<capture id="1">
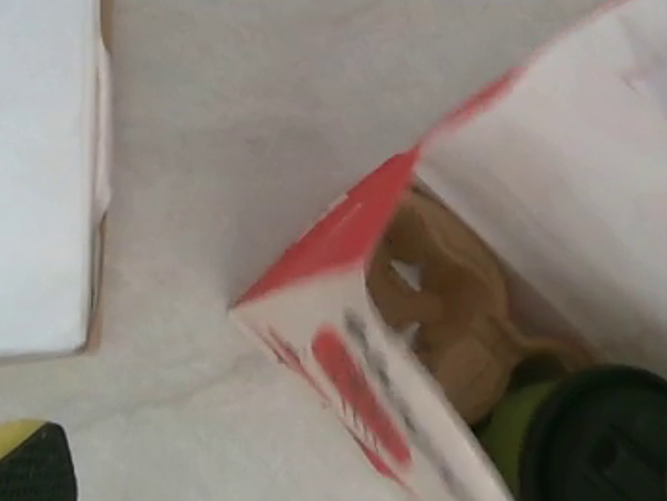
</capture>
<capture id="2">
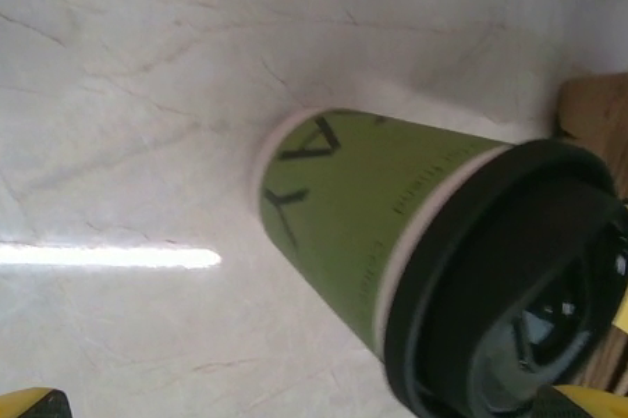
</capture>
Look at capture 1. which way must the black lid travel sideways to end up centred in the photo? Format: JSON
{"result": "left"}
